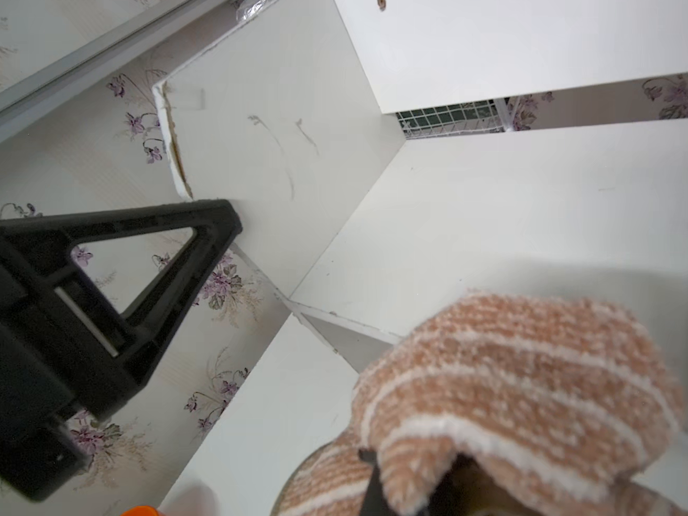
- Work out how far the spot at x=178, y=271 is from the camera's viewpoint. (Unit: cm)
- 16.4 cm
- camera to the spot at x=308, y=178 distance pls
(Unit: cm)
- 20.9 cm
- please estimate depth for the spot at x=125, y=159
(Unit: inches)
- 18.9 in
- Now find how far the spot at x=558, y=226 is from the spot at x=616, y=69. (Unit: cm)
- 7.4 cm
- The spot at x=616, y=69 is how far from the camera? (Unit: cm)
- 14.5 cm
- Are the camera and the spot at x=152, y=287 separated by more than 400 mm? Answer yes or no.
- No
